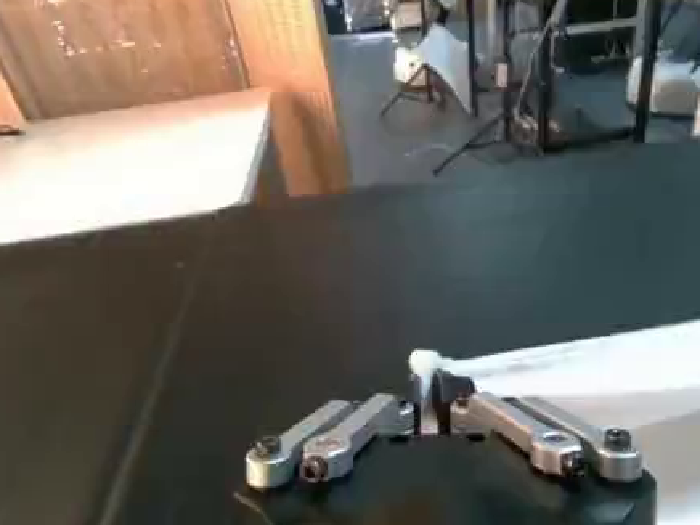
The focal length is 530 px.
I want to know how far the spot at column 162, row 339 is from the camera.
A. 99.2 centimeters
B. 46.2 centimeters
B
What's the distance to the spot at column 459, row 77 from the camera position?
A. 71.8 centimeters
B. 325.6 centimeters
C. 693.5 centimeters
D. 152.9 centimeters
B
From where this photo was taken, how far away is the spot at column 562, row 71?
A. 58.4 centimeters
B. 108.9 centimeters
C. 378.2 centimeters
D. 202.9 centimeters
C
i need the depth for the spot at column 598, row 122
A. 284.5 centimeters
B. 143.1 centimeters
A
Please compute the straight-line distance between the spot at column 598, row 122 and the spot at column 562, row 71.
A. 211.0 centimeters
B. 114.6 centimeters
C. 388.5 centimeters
B
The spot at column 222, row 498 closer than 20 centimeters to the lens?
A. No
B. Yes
A
